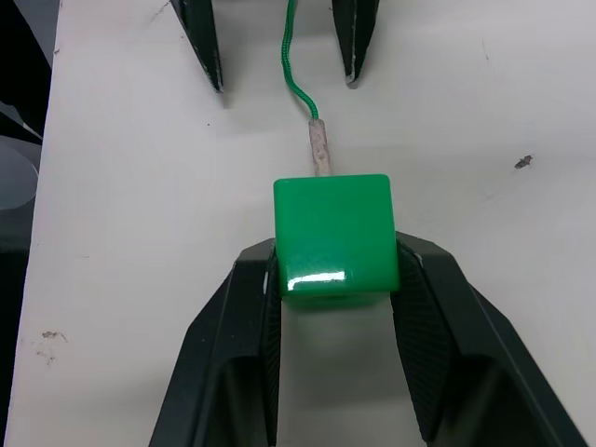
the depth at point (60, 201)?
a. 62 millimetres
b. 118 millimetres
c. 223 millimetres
b.
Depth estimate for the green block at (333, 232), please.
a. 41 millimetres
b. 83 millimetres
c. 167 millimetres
b.
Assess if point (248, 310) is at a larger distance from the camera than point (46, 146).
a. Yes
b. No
b.
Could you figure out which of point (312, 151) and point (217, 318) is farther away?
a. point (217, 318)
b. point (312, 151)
b.
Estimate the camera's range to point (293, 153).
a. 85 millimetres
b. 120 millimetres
b.
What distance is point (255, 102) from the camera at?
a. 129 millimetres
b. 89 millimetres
a.
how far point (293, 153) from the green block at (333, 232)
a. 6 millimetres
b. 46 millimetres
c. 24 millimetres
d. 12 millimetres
b.
